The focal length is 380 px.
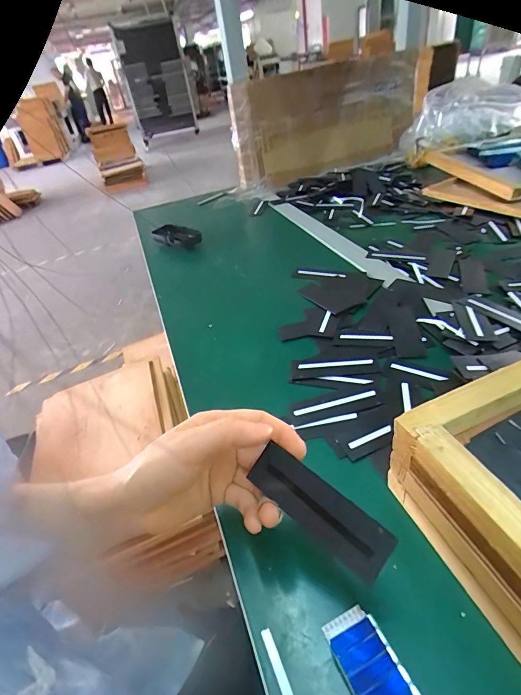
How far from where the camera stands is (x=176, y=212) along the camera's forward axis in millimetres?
1016

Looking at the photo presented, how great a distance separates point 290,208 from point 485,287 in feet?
1.596

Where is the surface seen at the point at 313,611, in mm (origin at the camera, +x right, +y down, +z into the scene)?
(34, 167, 239)

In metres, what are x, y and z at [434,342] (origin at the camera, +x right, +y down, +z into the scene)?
(0.193, -0.005, 0.418)

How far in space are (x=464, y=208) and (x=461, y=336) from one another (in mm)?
429

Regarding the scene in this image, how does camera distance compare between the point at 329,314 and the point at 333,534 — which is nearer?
the point at 333,534

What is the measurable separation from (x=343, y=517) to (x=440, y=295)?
368 mm

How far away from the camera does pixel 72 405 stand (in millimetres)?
1050

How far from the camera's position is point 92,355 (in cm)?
200.3

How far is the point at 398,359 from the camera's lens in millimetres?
406

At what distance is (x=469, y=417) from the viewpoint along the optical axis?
239 mm

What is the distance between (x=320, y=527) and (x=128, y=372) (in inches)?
38.60

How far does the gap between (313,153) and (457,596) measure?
3.855 ft

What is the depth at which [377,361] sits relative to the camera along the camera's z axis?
0.406 metres

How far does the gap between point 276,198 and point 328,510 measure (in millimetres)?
867

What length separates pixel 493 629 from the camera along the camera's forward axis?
216 millimetres

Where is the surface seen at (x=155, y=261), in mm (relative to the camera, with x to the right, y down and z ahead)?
(-220, -180, 789)

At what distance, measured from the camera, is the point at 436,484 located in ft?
0.723

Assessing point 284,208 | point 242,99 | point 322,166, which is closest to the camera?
point 284,208

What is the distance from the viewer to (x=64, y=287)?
2260 millimetres

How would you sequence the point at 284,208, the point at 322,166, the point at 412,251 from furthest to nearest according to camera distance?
the point at 322,166
the point at 284,208
the point at 412,251

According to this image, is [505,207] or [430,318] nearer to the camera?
[430,318]

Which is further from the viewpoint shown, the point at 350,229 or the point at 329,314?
the point at 350,229
